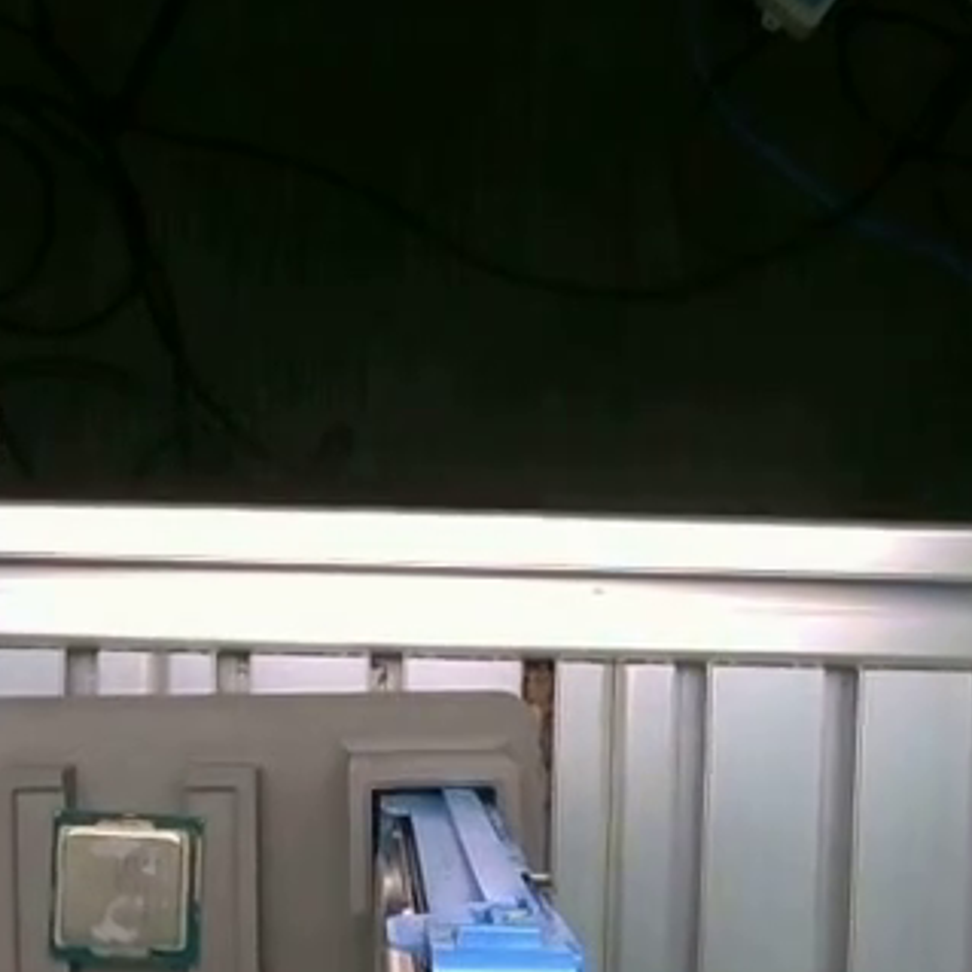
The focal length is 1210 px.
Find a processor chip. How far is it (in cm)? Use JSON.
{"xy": [126, 894], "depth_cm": 29.5}
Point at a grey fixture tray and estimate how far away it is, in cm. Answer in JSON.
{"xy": [287, 949], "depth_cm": 30.8}
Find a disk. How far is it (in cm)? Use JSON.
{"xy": [498, 967], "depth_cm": 14.5}
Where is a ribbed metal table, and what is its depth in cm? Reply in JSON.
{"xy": [949, 906], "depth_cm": 31.8}
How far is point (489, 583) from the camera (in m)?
0.316
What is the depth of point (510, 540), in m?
0.314
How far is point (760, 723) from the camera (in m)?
0.316
